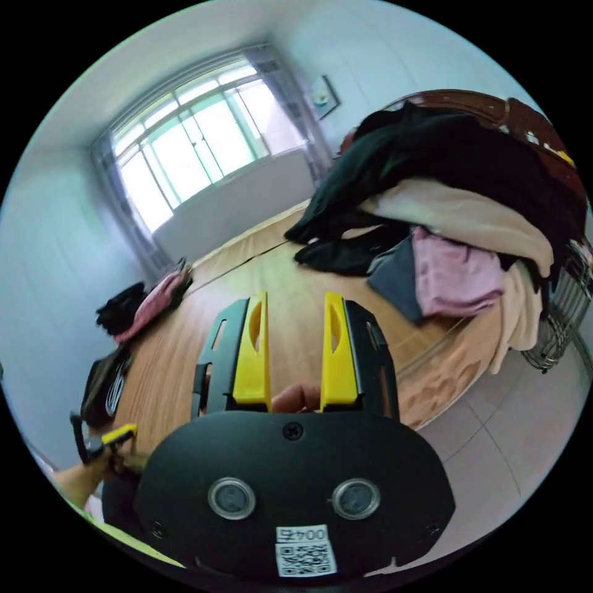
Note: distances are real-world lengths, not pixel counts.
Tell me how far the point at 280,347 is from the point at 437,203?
50.0 cm

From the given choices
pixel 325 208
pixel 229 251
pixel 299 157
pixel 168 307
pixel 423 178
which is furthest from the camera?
pixel 299 157

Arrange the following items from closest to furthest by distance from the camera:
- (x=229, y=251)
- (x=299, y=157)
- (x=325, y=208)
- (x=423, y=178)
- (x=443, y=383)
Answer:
1. (x=443, y=383)
2. (x=423, y=178)
3. (x=325, y=208)
4. (x=229, y=251)
5. (x=299, y=157)

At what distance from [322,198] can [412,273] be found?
1.624ft

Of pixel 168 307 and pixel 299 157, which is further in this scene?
pixel 299 157

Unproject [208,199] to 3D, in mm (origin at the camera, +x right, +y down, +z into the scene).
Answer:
(-1260, -1434, 1990)

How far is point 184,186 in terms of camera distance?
1.880 m

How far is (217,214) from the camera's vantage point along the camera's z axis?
2102 millimetres

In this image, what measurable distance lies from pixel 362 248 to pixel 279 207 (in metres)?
2.115

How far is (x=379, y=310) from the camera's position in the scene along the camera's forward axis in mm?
338

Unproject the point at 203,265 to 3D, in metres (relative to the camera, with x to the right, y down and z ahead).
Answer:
(-0.849, -0.335, 1.396)

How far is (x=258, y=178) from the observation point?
200.5cm

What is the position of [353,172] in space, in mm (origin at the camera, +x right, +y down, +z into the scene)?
(178, -424, 456)

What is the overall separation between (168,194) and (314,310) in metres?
2.950

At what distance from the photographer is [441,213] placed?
286 millimetres

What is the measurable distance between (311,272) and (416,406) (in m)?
0.466

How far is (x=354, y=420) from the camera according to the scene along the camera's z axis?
0.047m

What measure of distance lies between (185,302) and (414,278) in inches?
41.08

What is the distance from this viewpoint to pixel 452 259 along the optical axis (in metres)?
0.273

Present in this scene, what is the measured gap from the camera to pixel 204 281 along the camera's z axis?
0.990m

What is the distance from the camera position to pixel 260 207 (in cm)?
217.7

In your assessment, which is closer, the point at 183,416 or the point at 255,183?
the point at 183,416

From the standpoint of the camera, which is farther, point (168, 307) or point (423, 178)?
point (168, 307)
